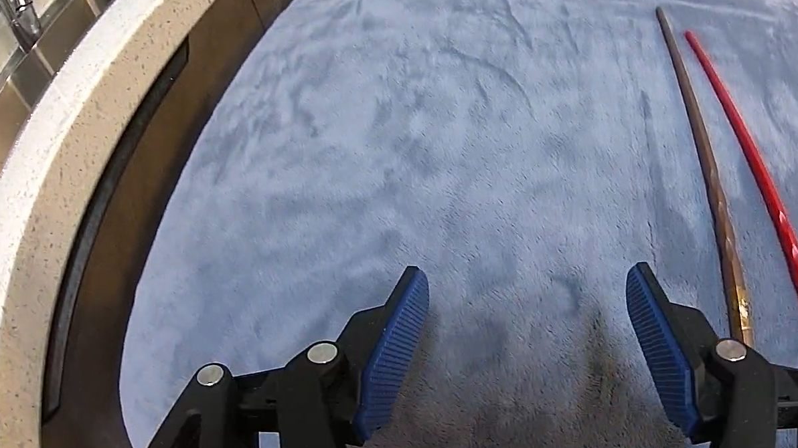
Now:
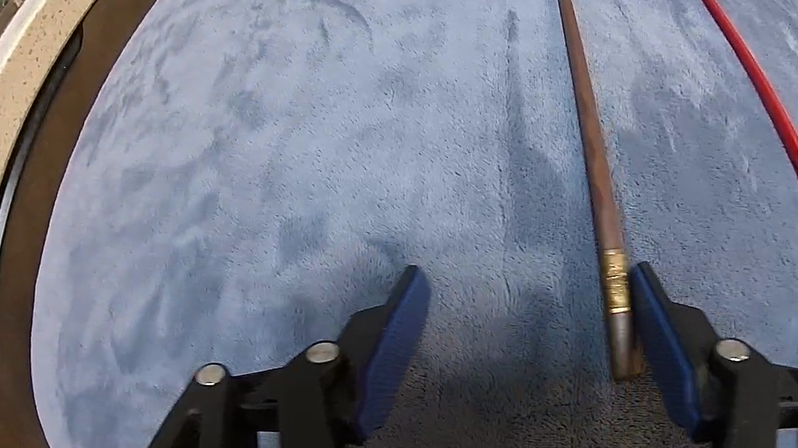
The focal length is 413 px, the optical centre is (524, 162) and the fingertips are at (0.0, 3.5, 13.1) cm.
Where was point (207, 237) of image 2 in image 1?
[390, 269]
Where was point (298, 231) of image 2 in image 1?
[487, 268]
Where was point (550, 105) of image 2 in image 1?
[682, 175]
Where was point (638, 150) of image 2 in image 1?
[744, 213]
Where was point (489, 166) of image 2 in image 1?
[641, 222]
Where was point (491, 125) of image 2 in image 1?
[639, 189]
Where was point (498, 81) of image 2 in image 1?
[641, 153]
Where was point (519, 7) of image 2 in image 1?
[649, 88]
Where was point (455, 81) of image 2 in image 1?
[608, 150]
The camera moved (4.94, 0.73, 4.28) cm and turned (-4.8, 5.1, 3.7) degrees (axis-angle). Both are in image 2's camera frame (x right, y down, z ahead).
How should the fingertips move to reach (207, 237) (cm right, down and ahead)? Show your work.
In image 1: (390, 269)
Lens distortion: too large to triangulate
Estimated depth ≈ 11.9 cm
Right of the camera ≈ -11.9 cm
Down from the camera ≈ 2.8 cm
From the fingertips = (right, down, depth) − fingertips = (-11.9, 2.8, 11.9) − (0.0, 3.5, 13.1) = (-11.9, -0.7, -1.2) cm
Between the fingers? no
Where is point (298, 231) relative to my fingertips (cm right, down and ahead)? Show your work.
In image 1: (487, 268)
Lens distortion: too large to triangulate
Estimated depth ≈ 12.4 cm
Right of the camera ≈ -7.7 cm
Down from the camera ≈ 2.4 cm
From the fingertips = (right, down, depth) − fingertips = (-7.7, 2.4, 12.4) − (0.0, 3.5, 13.1) = (-7.7, -1.1, -0.7) cm
Between the fingers? no
